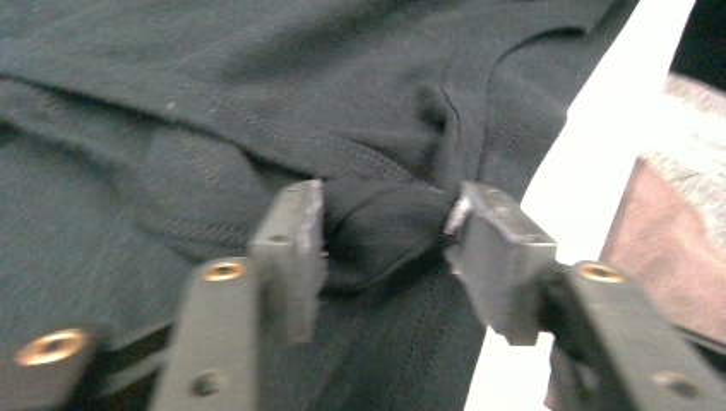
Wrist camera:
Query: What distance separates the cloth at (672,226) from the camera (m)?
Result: About 0.219 m
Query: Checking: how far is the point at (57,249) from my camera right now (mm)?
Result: About 102 mm
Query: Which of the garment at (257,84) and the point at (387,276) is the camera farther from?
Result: The garment at (257,84)
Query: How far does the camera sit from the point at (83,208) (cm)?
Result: About 10.8 cm
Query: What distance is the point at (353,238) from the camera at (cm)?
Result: About 10.7 cm
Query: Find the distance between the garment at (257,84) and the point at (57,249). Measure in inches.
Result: About 3.2 in
